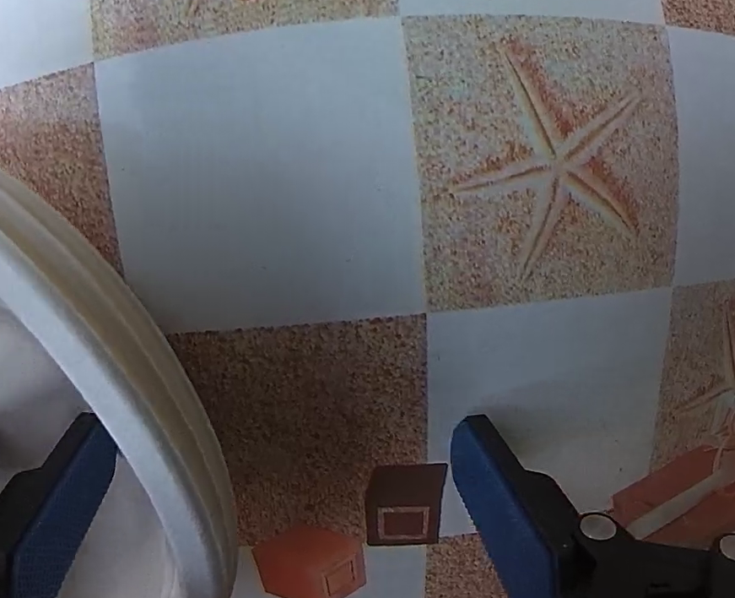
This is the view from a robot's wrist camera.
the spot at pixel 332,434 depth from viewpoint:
12.0 cm
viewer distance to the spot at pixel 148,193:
10.1 cm
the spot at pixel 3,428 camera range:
11.0 cm
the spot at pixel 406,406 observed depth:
11.9 cm
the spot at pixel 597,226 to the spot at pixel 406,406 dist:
6.0 cm
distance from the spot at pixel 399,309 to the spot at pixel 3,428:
10.7 cm
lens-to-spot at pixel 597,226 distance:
10.9 cm
